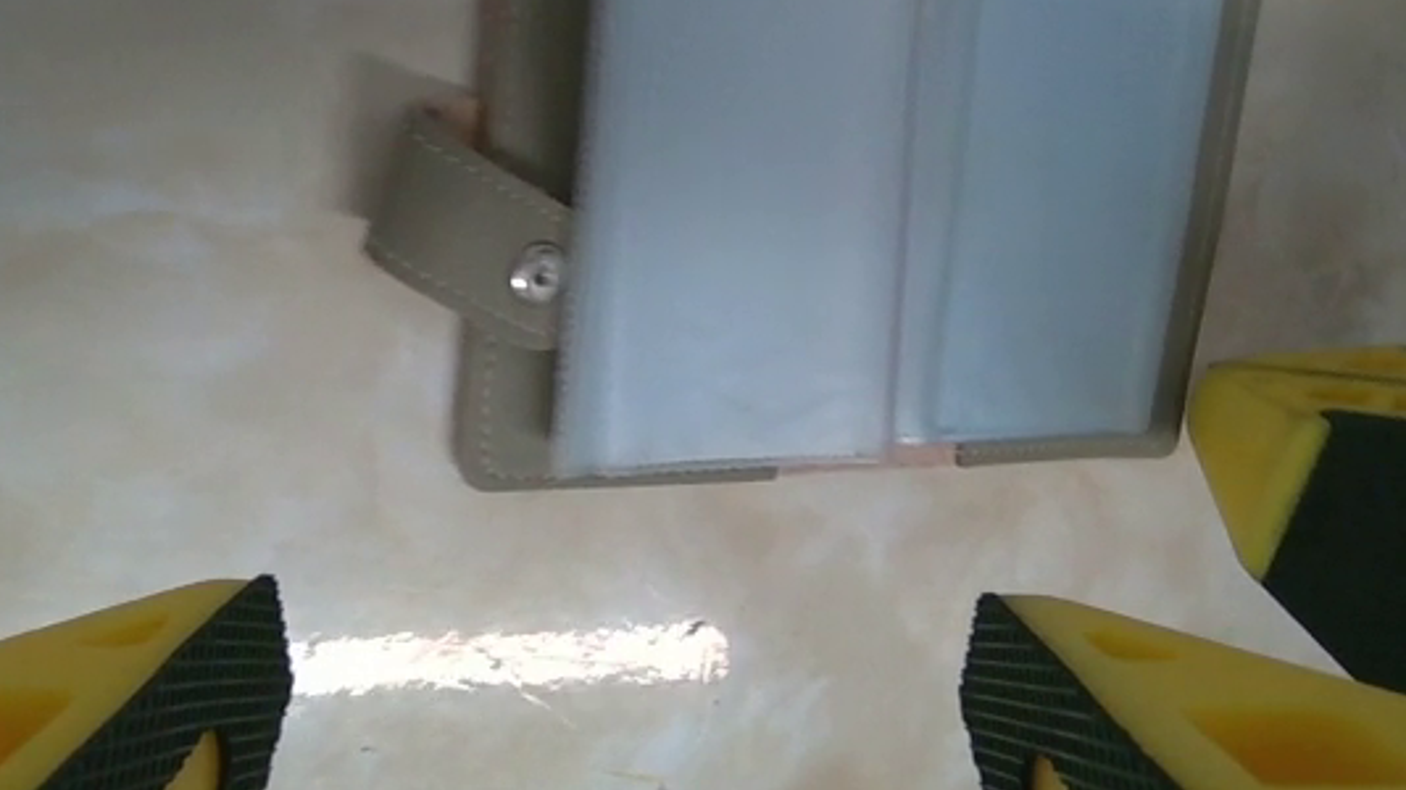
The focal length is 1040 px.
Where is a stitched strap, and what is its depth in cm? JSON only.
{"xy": [454, 225], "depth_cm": 15.3}
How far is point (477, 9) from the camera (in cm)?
16.0
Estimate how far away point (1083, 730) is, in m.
0.073
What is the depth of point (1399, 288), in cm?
25.7
